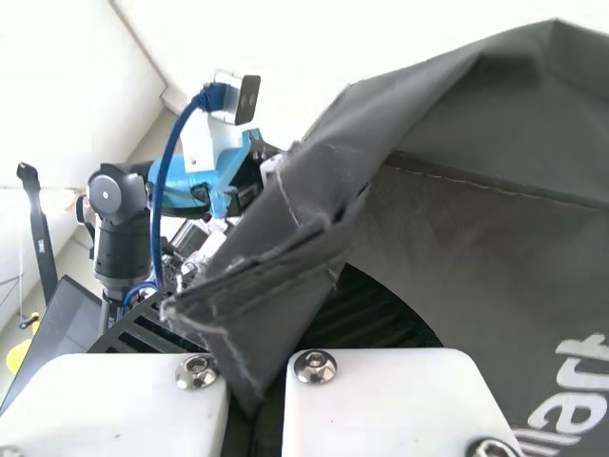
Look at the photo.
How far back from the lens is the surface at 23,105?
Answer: Somewhere near 264.3cm.
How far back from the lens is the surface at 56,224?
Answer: Somewhere near 338.1cm.
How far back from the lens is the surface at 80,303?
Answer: Somewhere near 69.1cm.
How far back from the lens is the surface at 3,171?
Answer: Somewhere near 277.7cm.
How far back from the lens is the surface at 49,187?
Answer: Somewhere near 314.8cm.
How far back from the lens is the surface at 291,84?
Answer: Somewhere near 214.6cm.
